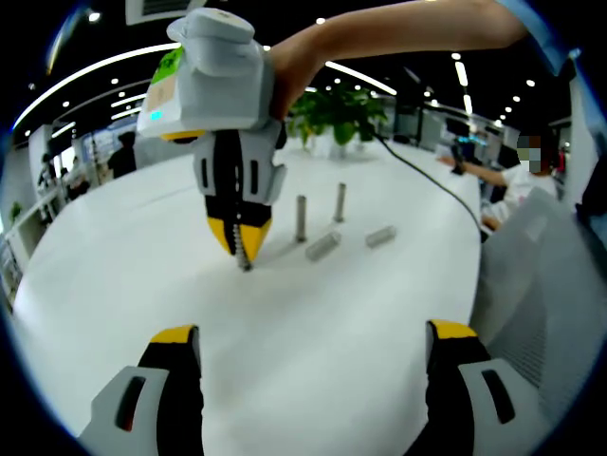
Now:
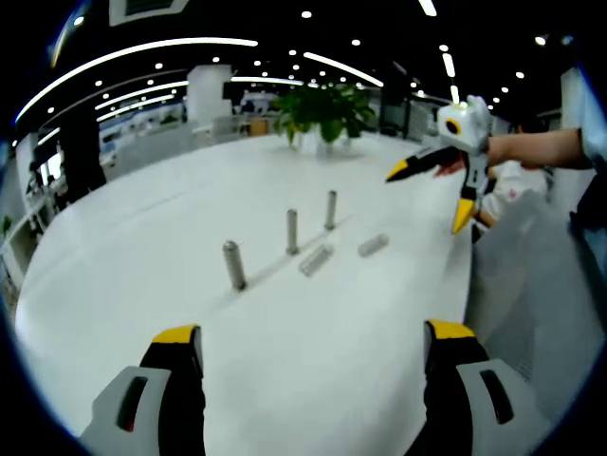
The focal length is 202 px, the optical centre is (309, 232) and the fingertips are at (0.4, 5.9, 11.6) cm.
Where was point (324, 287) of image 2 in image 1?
[330, 274]
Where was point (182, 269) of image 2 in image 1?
[189, 254]
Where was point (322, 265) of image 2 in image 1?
[329, 253]
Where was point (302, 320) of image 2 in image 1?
[305, 303]
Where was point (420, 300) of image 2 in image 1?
[427, 293]
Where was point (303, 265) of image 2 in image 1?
[310, 251]
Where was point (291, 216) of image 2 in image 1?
[300, 202]
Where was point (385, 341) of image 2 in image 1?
[390, 331]
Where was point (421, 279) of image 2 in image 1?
[428, 272]
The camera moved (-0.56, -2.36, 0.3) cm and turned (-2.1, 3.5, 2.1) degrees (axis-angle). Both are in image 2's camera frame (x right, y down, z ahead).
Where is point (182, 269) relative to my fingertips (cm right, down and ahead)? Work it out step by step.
Match in image 1: (189, 254)
Lens distortion: too large to triangulate
Depth by eye ~ 21.6 cm
Right of the camera ~ -16.0 cm
Down from the camera ~ 4.6 cm
From the fingertips = (right, down, depth) - fingertips = (-16.0, 4.6, 21.6) - (0.4, 5.9, 11.6) = (-16.4, -1.3, 10.0) cm
If I closed now, would that point be between the fingertips? no
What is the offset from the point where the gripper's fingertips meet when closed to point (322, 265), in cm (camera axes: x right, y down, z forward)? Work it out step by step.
Match in image 1: (329, 253)
Lens distortion: small
Corrected for the turn = (329, 253) rotated by (2.1, -3.5, -2.1) degrees = (317, 245)
Disparity in y = 245 - 265 = -20 px
Pixels from centre = 245 - 232 = 13 px
Depth = (focal length * move down - pixels from centre * move ahead) / disparity = (202 * (-2.36) - 13 * 0.3) / (-20) = (-476.72 - 3.9) / (-20) = -480.62 / (-20) = 24.0 cm
Right of the camera = (x - centre x) * depth / focal length = (322 - 309) * 24.0 / 202 = 1.5 cm
Down from the camera = (y - centre y) * depth / focal length = (265 - 232) * 24.0 / 202 = 3.9 cm
From the fingertips = (right, down, depth) - fingertips = (1.5, 3.9, 24.0) - (0.4, 5.9, 11.6) = (1.1, -2.0, 12.4) cm
If I closed now, would that point be between the fingertips? no
